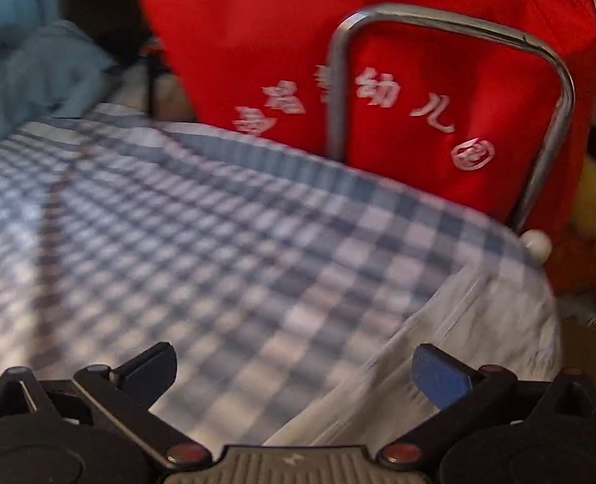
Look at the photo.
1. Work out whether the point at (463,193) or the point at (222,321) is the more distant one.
the point at (463,193)
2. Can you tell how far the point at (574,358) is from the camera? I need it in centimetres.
63.9 cm
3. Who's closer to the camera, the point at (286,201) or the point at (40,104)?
the point at (286,201)
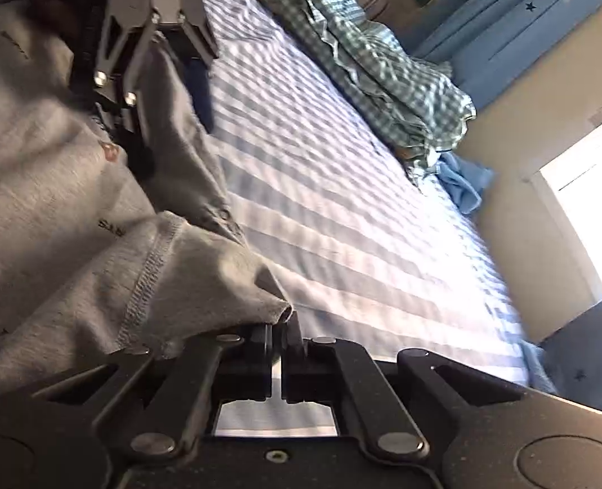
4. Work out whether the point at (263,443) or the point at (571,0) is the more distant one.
the point at (571,0)
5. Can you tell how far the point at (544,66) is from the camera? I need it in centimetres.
122.0 cm
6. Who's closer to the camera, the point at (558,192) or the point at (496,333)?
the point at (496,333)
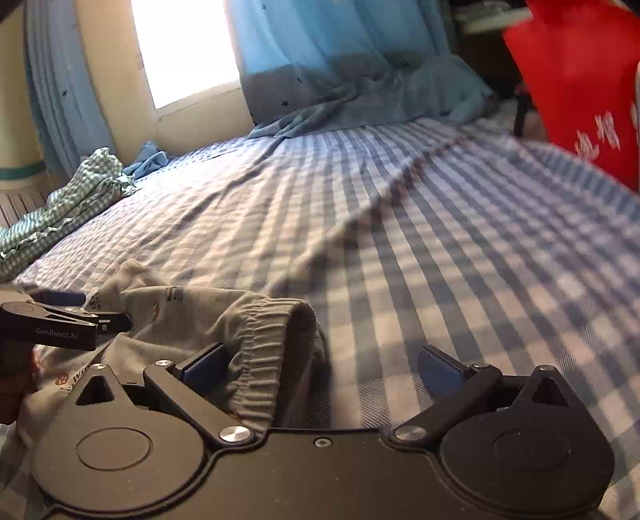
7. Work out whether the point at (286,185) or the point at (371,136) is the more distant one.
the point at (371,136)
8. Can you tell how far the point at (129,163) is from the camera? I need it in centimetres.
126.0 cm
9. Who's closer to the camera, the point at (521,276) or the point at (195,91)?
the point at (521,276)
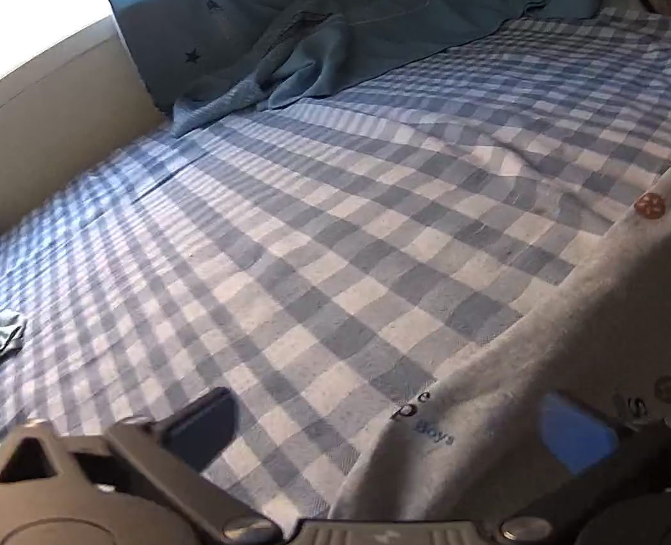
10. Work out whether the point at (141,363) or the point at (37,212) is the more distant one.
the point at (37,212)
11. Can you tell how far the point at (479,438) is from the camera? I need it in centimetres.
16.0 cm
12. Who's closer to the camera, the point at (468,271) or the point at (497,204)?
the point at (468,271)
